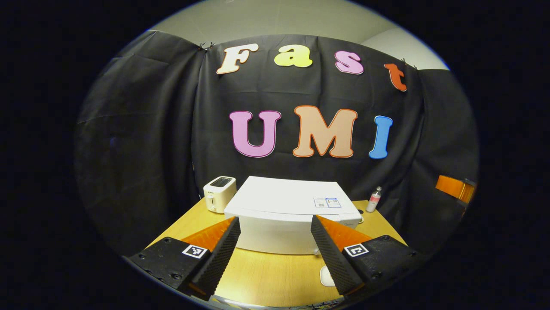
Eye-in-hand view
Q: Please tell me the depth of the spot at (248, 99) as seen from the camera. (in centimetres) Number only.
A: 73.7
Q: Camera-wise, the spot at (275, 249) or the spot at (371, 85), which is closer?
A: spot at (275, 249)
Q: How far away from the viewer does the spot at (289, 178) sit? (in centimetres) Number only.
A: 77.0
